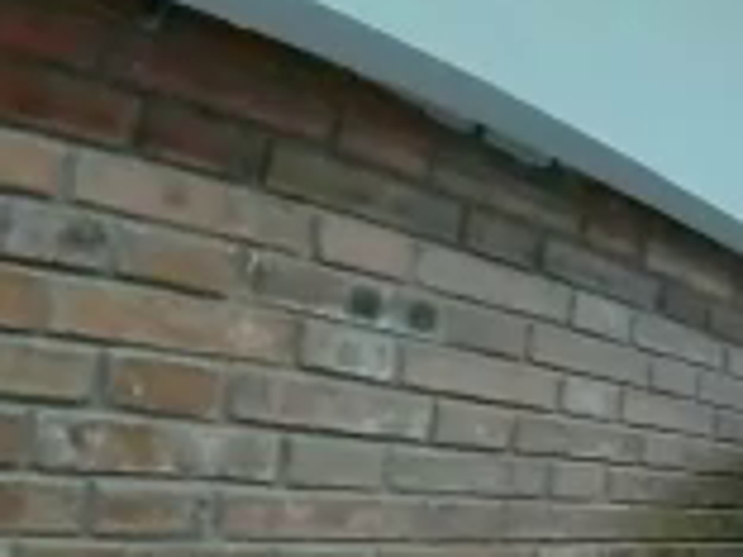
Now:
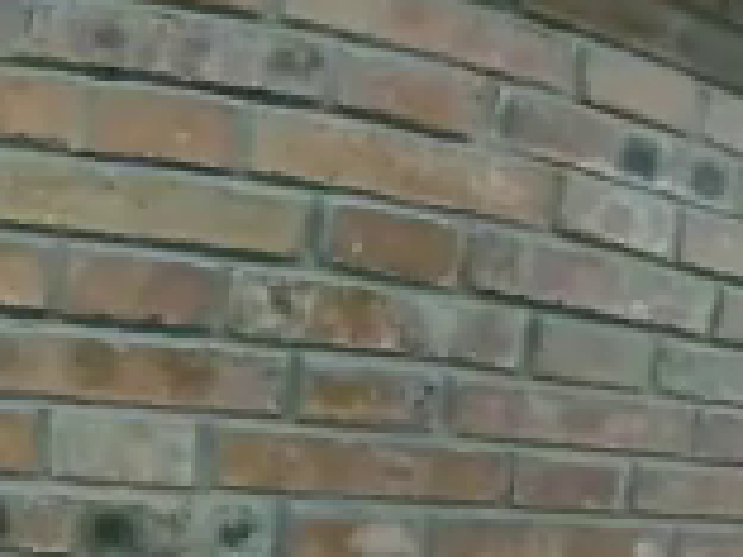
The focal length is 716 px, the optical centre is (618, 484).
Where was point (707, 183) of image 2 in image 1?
[421, 319]
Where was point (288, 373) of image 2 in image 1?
[84, 497]
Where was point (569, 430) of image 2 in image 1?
[319, 527]
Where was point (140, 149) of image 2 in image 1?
out of view
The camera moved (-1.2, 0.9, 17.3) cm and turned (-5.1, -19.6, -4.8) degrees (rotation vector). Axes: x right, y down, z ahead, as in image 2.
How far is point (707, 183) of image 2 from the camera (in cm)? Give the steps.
In image 1: (421, 319)
Lens distortion: too large to triangulate
Depth ≈ 61.1 cm
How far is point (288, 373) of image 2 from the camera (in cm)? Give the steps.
In image 1: (84, 497)
Lens distortion: too large to triangulate
Depth ≈ 50.1 cm
